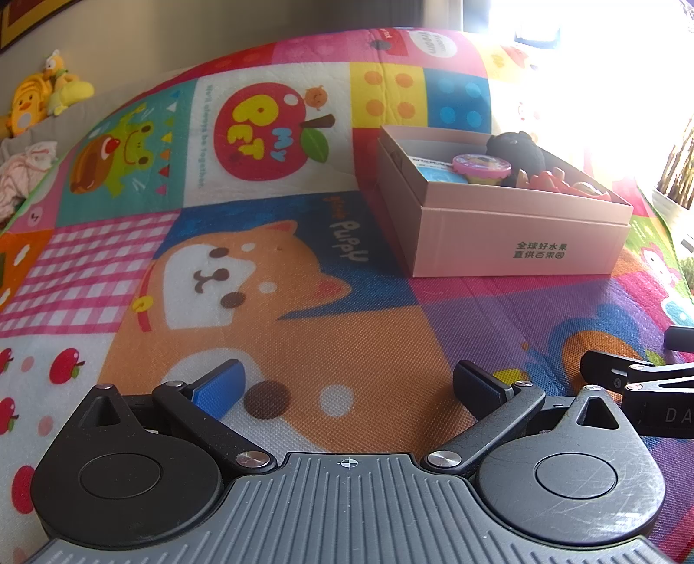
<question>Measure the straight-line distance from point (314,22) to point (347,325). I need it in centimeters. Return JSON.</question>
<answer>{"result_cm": 119.5}</answer>
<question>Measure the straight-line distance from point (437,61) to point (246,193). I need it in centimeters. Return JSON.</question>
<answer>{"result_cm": 31.1}</answer>
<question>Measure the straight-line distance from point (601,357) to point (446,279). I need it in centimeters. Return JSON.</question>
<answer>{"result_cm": 11.6}</answer>
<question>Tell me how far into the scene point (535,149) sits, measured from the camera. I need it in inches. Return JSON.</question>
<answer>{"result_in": 10.3}</answer>
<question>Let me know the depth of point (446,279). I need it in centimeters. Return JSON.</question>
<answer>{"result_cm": 21.3}</answer>
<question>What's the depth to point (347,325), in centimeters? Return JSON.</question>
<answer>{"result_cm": 18.1}</answer>
